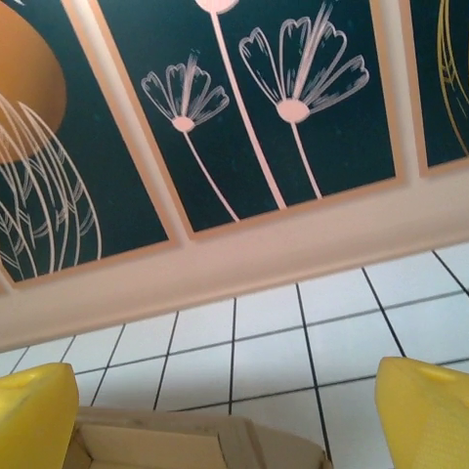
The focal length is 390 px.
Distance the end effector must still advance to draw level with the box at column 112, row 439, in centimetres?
17.7
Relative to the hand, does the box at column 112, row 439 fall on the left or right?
left
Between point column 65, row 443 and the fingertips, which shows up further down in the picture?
point column 65, row 443
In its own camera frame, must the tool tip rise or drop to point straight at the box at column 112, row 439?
down
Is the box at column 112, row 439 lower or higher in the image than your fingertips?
lower
